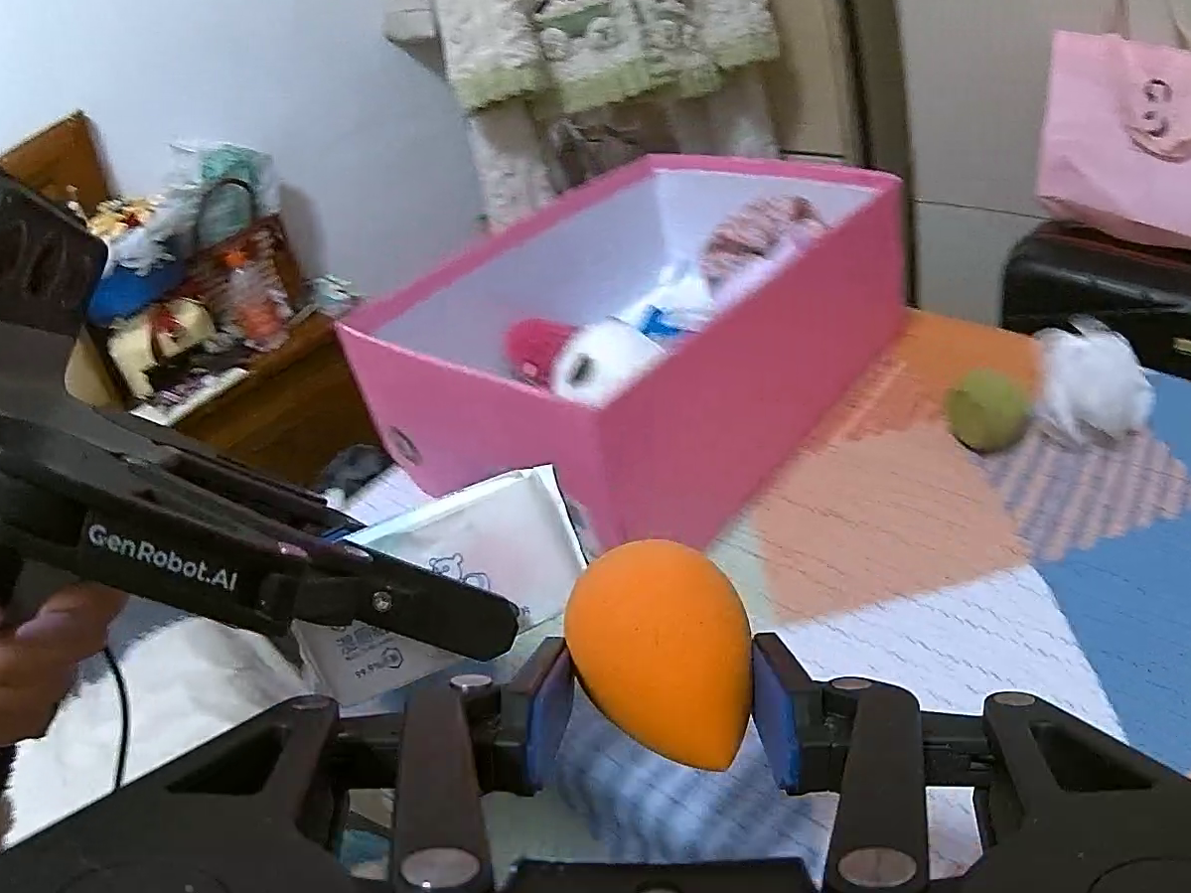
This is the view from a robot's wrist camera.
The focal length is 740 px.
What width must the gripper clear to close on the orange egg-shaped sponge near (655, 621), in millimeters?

Close to 34 millimeters.

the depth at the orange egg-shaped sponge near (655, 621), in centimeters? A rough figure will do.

It's roughly 14 centimeters from the lens.

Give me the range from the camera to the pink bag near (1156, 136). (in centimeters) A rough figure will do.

It's about 70 centimeters away.

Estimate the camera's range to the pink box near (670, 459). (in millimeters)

312 millimeters, roughly.

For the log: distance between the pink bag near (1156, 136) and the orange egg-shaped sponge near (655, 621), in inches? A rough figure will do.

Straight line: 38 inches.

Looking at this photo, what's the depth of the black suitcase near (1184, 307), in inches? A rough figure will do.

The black suitcase near (1184, 307) sits about 28 inches away.

